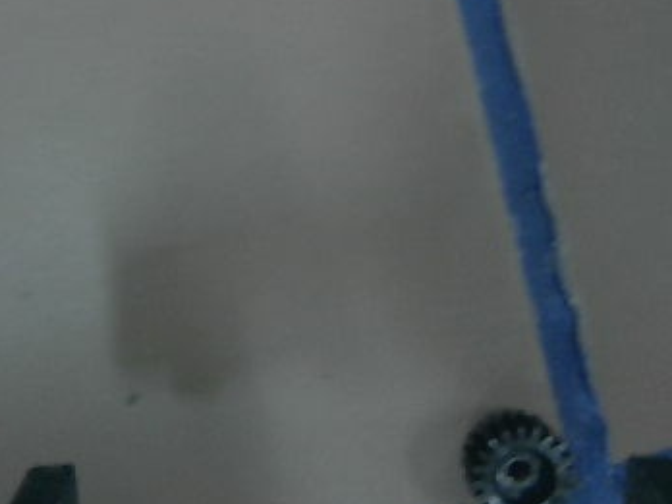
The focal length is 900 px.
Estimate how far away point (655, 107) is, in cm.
19.2
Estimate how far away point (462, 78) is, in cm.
19.0
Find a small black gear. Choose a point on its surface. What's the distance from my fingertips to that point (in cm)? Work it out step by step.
Where the fingertips would meet: at (344, 481), depth ≈ 16.0 cm
Small black gear: at (516, 464), depth ≈ 19.3 cm
Forward = object depth - fingertip depth = 19.3 - 16.0 = 3.3 cm
Right of the fingertips ≈ 4.0 cm
Down from the fingertips ≈ 0.8 cm
Total distance = √(forward² + right² + down²) = √(3.3² + 4.0² + 0.8²) = 5.2 cm
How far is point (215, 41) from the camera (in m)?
0.19
